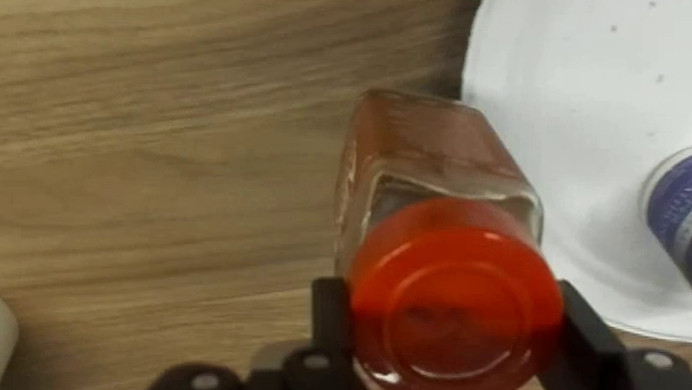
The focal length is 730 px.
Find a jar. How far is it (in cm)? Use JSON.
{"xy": [438, 206], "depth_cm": 14.9}
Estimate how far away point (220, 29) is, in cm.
27.2
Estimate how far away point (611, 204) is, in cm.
29.3
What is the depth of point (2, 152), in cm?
30.2
